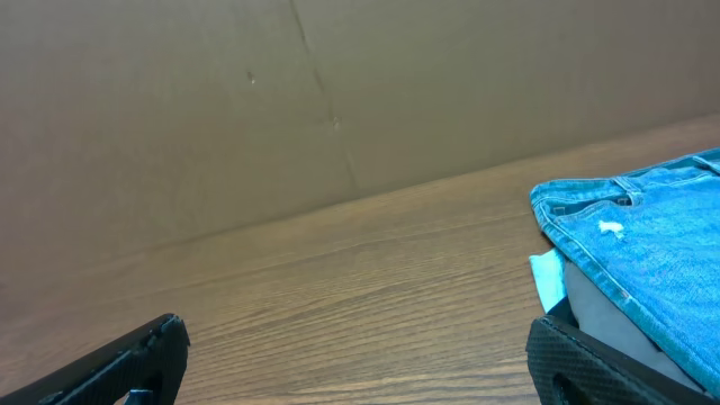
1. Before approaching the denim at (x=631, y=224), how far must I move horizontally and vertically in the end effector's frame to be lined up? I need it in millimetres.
251 millimetres right, then 86 millimetres down
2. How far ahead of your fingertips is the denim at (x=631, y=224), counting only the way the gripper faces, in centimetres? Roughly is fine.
22 centimetres
